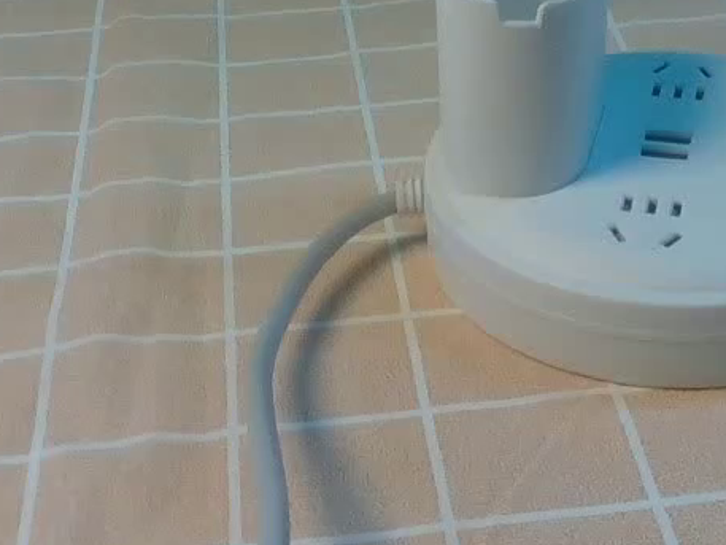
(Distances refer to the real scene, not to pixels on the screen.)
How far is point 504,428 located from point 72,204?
0.163 m

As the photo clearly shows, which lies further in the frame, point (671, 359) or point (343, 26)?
point (343, 26)

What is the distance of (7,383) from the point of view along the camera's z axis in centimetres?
37.3

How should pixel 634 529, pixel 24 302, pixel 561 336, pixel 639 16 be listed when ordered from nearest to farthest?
1. pixel 634 529
2. pixel 561 336
3. pixel 24 302
4. pixel 639 16

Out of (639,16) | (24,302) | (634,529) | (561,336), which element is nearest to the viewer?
(634,529)

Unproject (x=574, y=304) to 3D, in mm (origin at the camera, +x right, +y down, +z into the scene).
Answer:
(52, 8, 349)

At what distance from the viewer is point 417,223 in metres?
0.422

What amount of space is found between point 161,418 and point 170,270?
0.205ft

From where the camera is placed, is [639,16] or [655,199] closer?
[655,199]

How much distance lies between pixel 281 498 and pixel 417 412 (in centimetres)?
4.4

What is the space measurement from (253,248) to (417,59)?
123 millimetres

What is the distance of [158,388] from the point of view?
369 mm

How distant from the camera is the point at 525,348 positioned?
1.207 ft

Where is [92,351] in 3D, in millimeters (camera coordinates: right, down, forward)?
(-71, 21, 382)

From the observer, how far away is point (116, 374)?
14.74 inches

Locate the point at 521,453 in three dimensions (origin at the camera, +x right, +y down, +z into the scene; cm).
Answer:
(3.8, 4.3, 34.2)

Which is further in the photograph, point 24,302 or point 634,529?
point 24,302

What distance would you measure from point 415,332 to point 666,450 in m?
0.076

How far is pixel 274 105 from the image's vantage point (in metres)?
0.484

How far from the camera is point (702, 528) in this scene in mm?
319

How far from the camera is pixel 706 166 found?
38.0 cm

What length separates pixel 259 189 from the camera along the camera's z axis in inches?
17.34

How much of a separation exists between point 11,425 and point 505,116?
5.67 inches
